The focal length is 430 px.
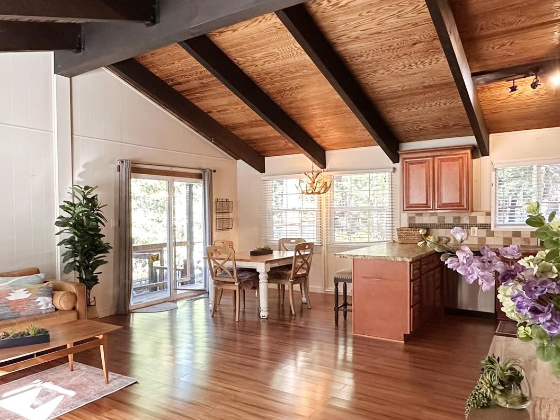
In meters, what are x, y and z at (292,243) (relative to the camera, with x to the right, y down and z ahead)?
(0.17, 0.60, 7.46)

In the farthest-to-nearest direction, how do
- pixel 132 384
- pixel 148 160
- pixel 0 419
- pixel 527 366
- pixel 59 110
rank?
1. pixel 148 160
2. pixel 59 110
3. pixel 132 384
4. pixel 0 419
5. pixel 527 366

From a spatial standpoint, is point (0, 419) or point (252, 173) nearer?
point (0, 419)

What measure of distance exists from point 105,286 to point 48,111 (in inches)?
95.6

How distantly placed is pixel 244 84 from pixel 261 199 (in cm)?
305

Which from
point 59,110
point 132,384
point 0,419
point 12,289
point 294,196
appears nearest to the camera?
point 0,419

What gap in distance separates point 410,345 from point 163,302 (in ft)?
12.6

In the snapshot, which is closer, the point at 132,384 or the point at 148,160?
the point at 132,384

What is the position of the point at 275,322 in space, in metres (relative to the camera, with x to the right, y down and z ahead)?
(-0.10, 1.48, 5.55)

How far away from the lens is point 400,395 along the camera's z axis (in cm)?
329

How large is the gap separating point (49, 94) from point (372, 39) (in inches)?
151

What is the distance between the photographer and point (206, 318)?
572 centimetres

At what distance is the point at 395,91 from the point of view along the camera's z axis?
5350mm

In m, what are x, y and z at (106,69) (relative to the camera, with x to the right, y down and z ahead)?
(-2.43, -1.93, 5.80)

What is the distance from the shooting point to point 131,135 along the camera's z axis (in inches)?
243

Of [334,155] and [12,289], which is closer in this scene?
[12,289]

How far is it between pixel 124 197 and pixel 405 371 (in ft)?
13.9

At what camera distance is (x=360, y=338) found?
481cm

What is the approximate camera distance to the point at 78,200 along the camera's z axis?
17.7ft

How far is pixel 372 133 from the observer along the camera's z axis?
5994 mm

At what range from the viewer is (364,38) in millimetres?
4435

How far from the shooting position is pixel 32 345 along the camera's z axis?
3014 mm

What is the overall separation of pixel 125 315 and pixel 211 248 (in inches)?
60.5
